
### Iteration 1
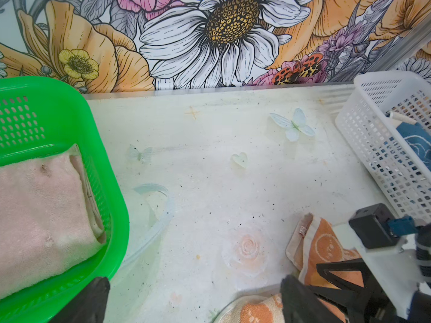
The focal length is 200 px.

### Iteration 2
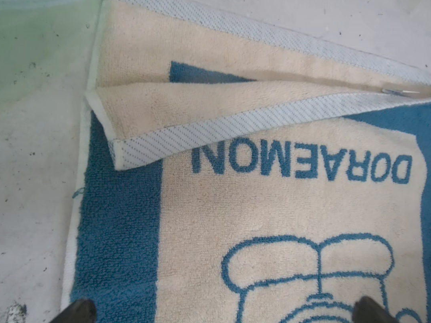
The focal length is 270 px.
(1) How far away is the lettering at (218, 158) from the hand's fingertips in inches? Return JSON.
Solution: {"result_in": 4.6}
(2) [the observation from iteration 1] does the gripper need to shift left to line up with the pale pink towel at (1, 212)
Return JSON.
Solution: {"result": true}
